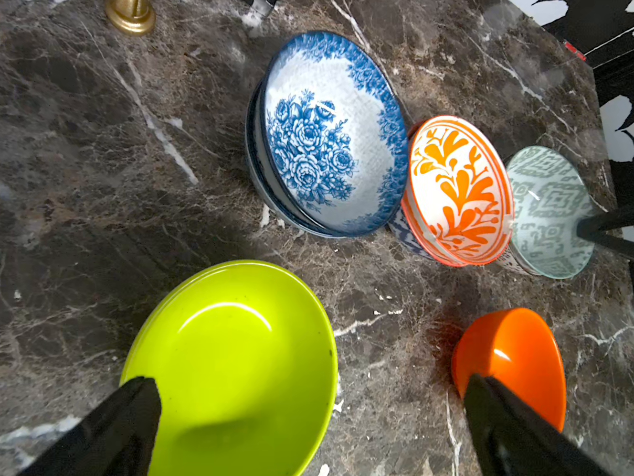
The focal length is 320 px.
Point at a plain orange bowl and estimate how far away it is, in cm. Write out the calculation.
Pixel: (506, 348)
Edges: (459, 341), (565, 377)
Span in pixels = √((565 - 459)² + (377 - 341)²) = 112 px
True span ≈ 10.6 cm
Distance from the camera = focal length · true span / span in pixels = 320 · 10.6 / 112 = 30.3 cm
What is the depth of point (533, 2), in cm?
56.9
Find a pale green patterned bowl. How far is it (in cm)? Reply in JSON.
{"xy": [547, 250], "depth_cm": 32.0}
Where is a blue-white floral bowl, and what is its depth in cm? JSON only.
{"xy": [334, 127], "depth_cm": 24.6}
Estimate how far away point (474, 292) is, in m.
0.346
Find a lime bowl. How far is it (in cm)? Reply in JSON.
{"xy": [235, 342], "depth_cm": 20.4}
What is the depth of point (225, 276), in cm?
17.7
